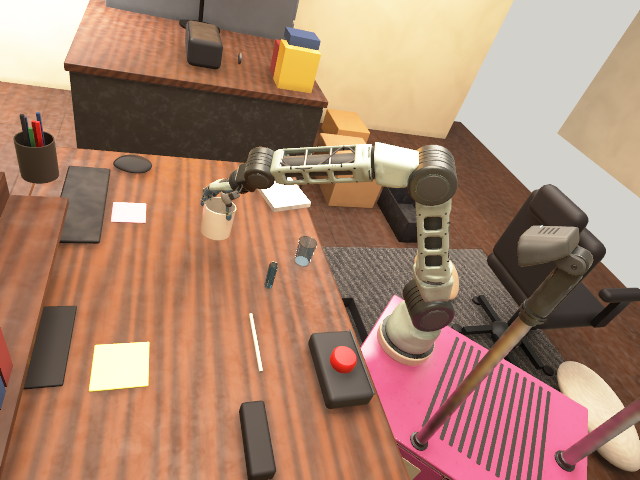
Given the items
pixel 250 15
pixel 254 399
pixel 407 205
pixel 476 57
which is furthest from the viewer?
pixel 476 57

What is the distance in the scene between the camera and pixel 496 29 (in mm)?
3885

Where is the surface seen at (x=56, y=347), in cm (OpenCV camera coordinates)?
(-59.8, 24.4, 97.7)

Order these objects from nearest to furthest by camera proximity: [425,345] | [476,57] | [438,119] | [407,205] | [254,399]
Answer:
1. [254,399]
2. [425,345]
3. [407,205]
4. [476,57]
5. [438,119]

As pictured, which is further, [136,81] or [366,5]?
[366,5]

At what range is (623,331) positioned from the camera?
9.367ft

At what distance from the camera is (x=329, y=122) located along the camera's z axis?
149.17 inches

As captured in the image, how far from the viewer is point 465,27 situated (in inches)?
149.46

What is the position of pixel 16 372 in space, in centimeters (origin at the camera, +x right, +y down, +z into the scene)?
(-54.7, 23.9, 77.6)

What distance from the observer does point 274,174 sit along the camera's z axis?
1.039 meters

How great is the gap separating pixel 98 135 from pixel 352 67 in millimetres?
2316

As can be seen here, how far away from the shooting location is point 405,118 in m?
4.280

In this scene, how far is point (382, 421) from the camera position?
41.78 inches

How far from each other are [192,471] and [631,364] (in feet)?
9.179

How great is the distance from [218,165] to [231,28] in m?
1.661

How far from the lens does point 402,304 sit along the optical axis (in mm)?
1395

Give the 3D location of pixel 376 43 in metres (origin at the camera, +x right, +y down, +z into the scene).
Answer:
(0.484, -1.683, 3.688)

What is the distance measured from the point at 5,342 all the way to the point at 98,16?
2.409m

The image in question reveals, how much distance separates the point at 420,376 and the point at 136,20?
2.589 metres

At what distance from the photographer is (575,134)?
552.6cm

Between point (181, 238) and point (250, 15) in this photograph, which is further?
point (250, 15)

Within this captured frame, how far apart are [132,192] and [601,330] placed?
9.535ft
